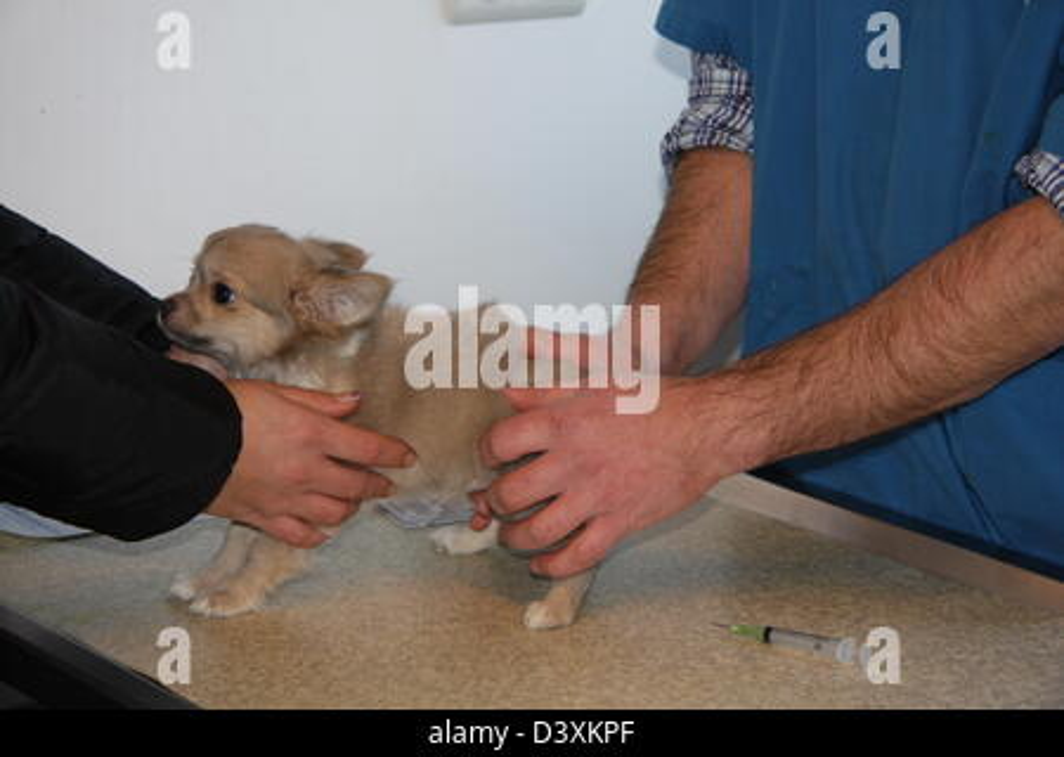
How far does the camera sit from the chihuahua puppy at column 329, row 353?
144.2 centimeters
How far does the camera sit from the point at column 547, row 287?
200.3 centimeters
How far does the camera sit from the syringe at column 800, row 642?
123.2 centimeters
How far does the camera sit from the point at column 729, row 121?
160.5 centimeters
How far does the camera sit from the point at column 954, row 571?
135.1 centimeters
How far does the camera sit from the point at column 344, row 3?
176.5 centimeters
